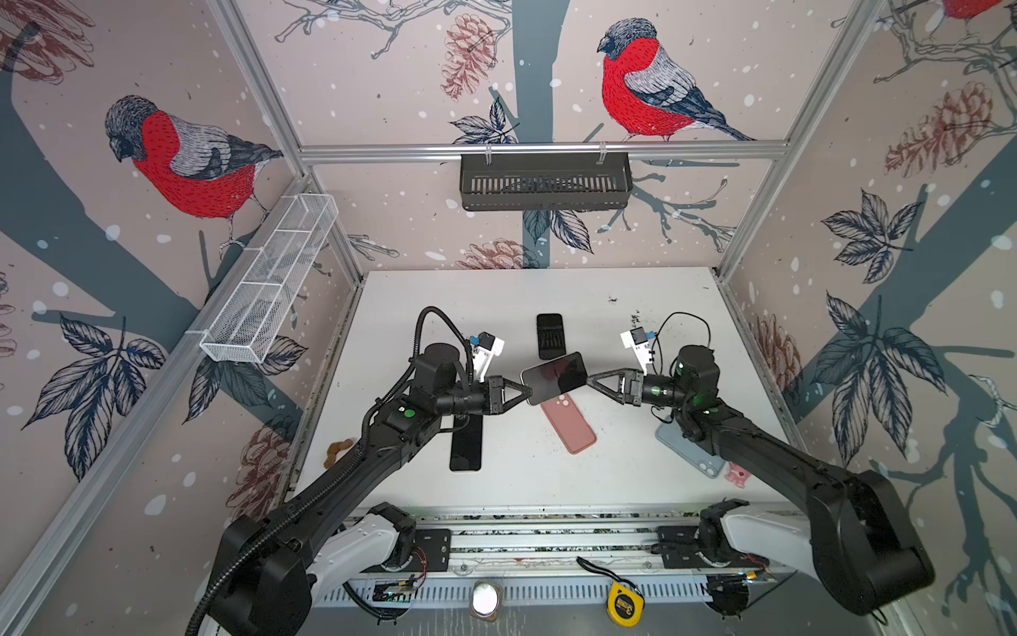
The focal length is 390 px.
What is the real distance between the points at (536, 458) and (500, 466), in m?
0.083
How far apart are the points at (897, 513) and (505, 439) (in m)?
0.654
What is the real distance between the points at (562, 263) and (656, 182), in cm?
36.9
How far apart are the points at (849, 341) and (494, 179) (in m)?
0.842
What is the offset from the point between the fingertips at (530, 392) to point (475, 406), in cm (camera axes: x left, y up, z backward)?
9.6, -0.8, 7.2
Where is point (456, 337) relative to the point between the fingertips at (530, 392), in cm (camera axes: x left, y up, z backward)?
13.8, 10.6, 2.3
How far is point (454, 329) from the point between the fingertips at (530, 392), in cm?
18.7
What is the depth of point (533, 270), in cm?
126.7
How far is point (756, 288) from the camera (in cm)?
111.3
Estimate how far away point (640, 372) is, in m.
0.696
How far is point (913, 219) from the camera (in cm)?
63.6
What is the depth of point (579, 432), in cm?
90.4
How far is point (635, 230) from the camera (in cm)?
116.8
